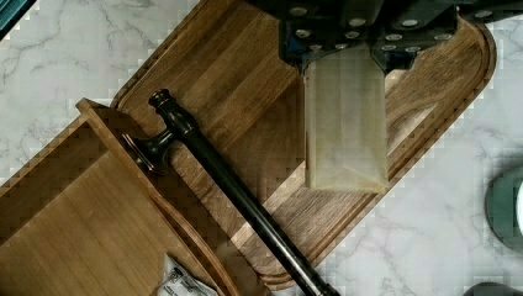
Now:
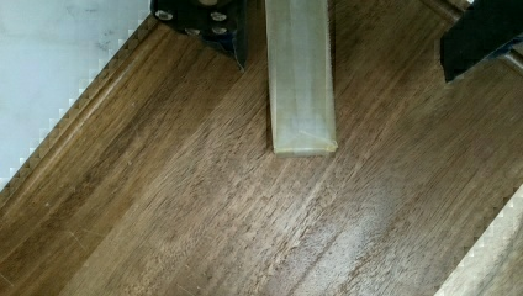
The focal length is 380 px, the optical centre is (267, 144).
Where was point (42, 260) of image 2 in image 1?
[181, 74]
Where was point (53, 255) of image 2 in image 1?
[186, 72]
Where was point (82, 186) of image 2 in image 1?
[201, 41]
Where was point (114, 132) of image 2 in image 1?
[217, 16]
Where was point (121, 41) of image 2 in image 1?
out of view
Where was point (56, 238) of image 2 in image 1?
[188, 64]
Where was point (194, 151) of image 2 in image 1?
[255, 25]
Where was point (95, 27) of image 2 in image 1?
out of view
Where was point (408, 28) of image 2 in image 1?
out of view
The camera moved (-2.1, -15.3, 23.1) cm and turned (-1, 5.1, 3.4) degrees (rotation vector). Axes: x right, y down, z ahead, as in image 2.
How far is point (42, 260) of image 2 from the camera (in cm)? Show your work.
In image 1: (181, 74)
Lens distortion: small
Corrected for the turn = (181, 74) rotated by (1, -5.1, -3.4) degrees = (140, 72)
Disparity in y = 72 − 260 = -188 px
Pixels from centre = 72 − 144 = -72 px
Depth = (focal length × move down − pixels from centre × move ahead) / disparity = (380 × (-15.3) − (-72) × 23.1) / (-188) = (-5814 − (-1663.2)) / (-188) = -4150.8 / (-188) = 22.1 cm
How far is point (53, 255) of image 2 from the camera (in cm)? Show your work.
In image 1: (186, 72)
Lens distortion: small
Corrected for the turn = (186, 72) rotated by (1, -5.1, -3.4) degrees = (145, 69)
Disparity in y = 69 − 255 = -186 px
Pixels from centre = 69 − 144 = -75 px
Depth = (focal length × move down − pixels from centre × move ahead) / disparity = (380 × (-15.3) − (-75) × 23.1) / (-186) = (-5814 − (-1732.5)) / (-186) = -4081.5 / (-186) = 21.9 cm
